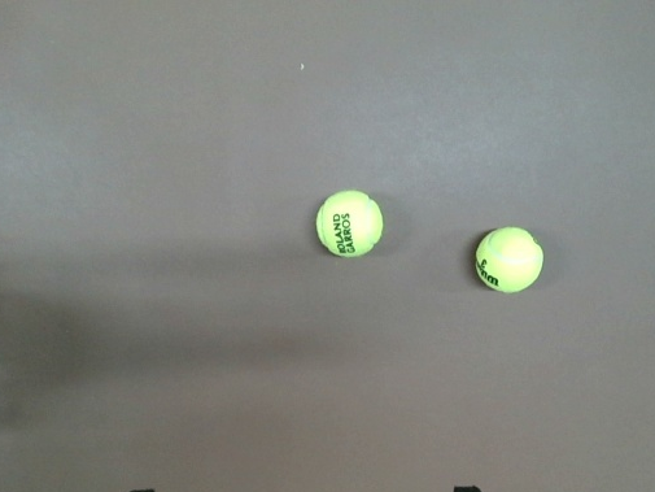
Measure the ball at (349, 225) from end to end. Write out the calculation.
Physical size ≈ 6.5 cm
Opposite edges: (349, 191), (349, 256)
Size in the image = 256 - 191 = 65 px
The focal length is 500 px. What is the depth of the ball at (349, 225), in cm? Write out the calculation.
Depth = focal length × physical size / size in the image = 500 × 6.5 / 65 = 50.0 cm
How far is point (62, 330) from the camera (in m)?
0.60
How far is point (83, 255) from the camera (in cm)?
57.4
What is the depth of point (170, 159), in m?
0.55
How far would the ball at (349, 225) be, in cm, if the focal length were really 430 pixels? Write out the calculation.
Depth = focal length × physical size / size in the image = 430 × 6.5 / 65 = 43.0 cm
